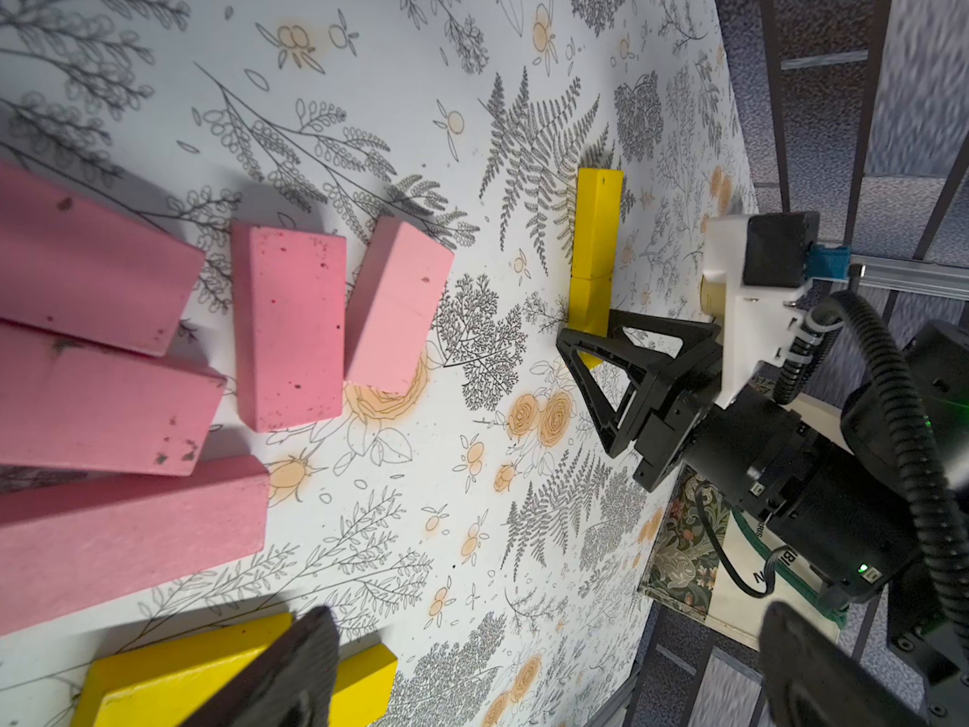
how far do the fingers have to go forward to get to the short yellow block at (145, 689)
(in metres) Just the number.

0.015

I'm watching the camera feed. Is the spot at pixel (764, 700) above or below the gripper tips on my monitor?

below

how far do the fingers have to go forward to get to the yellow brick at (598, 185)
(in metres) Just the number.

0.211

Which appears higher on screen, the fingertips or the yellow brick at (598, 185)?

the yellow brick at (598, 185)

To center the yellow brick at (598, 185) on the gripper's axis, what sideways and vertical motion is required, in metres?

0.033 right and 0.067 up

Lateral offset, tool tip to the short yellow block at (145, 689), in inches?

4.7 left

